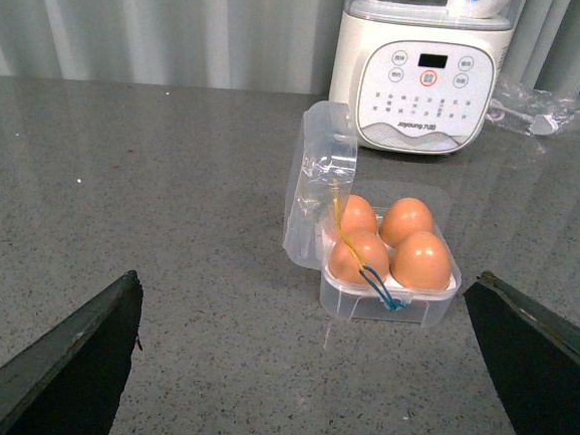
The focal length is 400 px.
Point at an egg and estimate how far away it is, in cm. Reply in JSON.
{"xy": [421, 265], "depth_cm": 27.4}
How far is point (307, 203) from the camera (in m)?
0.246
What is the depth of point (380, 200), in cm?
44.8
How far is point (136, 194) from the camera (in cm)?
43.0
